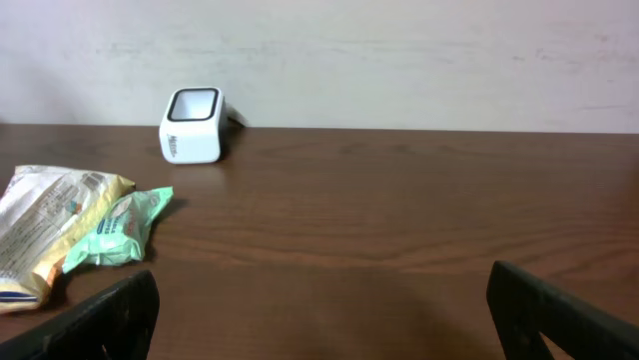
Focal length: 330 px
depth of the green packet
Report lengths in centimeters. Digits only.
30.4
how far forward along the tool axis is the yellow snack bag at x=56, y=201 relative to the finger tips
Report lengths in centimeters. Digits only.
21.7
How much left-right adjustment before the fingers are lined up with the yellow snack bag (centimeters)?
left: 27.0
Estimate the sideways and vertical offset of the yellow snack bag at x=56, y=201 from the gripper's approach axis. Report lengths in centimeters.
left: 27.0 / down: 8.8
